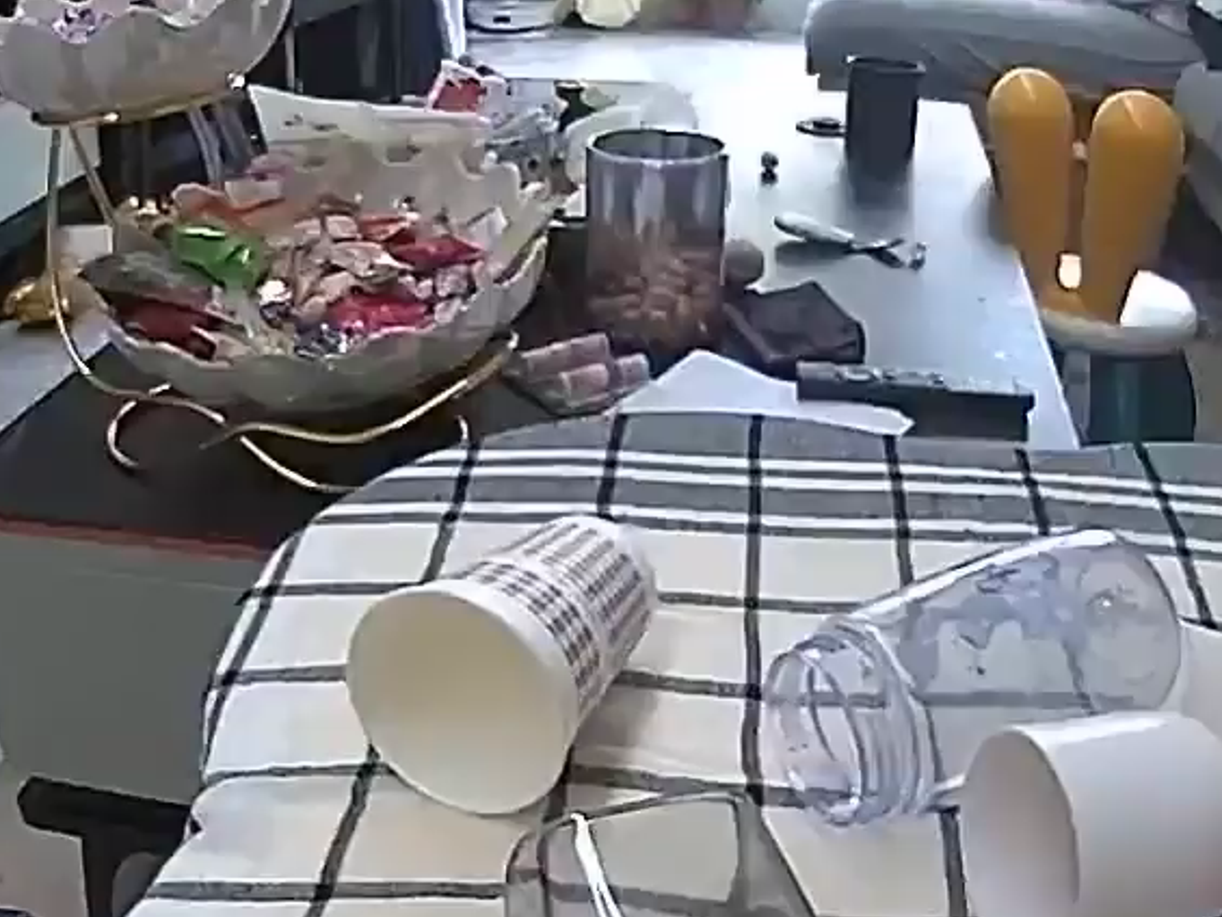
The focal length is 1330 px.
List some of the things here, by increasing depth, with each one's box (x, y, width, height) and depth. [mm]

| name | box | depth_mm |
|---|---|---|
| white cup | [346, 517, 312, 298] | 387 |
| clear plastic bottle | [763, 530, 424, 296] | 396 |
| gray transparent cup | [582, 128, 147, 227] | 898 |
| yellow rabbit-ear chair | [986, 69, 212, 374] | 1408 |

